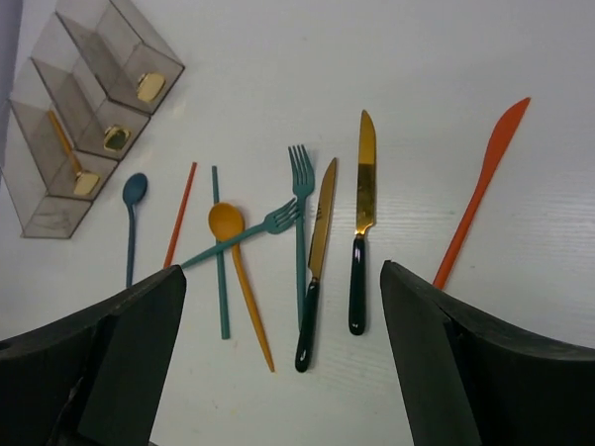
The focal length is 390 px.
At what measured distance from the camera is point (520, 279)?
0.275 metres

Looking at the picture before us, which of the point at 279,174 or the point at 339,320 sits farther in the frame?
the point at 279,174

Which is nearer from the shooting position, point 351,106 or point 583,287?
point 583,287

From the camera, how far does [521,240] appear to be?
0.277 m

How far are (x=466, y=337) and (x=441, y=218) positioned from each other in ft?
0.800

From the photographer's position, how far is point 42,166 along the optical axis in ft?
1.829

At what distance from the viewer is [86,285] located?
0.545m

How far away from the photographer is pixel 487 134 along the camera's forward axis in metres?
0.296

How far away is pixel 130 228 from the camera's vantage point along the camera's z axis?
19.54 inches

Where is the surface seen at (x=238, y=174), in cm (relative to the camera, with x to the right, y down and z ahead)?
(-6.4, -5.2, 42.0)

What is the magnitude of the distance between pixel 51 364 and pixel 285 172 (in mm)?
330

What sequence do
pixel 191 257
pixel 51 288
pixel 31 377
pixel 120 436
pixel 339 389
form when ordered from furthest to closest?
pixel 51 288
pixel 191 257
pixel 339 389
pixel 120 436
pixel 31 377

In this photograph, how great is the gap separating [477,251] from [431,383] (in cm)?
22.2

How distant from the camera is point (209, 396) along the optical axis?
0.411 m

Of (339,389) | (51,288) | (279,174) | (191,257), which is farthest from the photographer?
(51,288)

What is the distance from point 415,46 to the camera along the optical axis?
332 mm

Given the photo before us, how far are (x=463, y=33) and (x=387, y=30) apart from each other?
0.067 metres

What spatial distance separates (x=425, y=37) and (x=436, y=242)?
0.573ft

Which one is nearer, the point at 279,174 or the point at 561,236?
the point at 561,236

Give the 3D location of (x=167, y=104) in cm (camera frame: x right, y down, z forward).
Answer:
(-16.4, -15.1, 49.2)

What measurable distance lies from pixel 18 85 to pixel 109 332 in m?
0.675

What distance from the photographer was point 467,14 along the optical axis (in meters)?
0.312

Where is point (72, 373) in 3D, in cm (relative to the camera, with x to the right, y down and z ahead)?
(-4.3, 2.9, 7.4)
